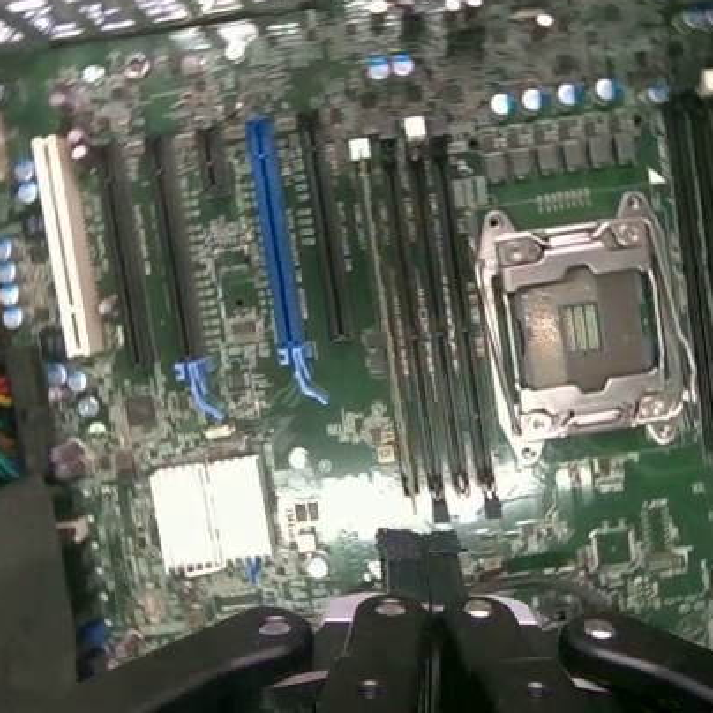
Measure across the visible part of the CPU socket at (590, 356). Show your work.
Real size ≈ 8.3 cm
Edge pixels: (570, 225), (601, 429)
Size in pixels = sqrt((601 - 570)^2 + (429 - 225)^2) = 206 px
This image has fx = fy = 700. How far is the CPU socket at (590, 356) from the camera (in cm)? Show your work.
Depth = focal length * real size / size in pixels = 700 * 8.3 / 206 = 28.2 cm
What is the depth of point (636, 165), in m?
0.278
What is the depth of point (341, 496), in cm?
28.5
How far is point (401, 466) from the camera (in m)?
0.282
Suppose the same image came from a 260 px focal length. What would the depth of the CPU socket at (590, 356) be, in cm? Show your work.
Depth = focal length * real size / size in pixels = 260 * 8.3 / 206 = 10.5 cm
